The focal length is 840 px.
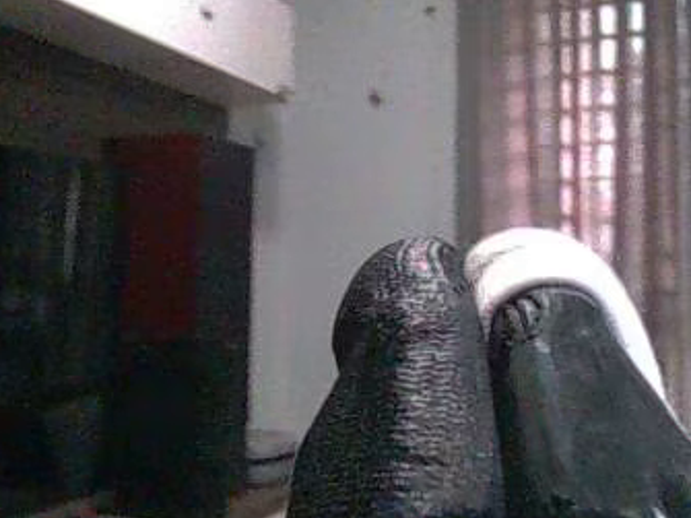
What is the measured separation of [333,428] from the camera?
0.070 m

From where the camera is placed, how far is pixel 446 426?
0.214ft

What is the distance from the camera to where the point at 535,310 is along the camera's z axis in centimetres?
7.8

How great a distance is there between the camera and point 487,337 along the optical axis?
0.258 feet

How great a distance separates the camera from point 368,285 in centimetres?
8.6

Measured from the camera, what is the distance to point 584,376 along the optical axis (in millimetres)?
70

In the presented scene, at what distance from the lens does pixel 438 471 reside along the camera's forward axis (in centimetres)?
6.3

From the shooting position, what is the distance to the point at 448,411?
0.217 feet

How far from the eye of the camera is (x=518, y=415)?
68 millimetres
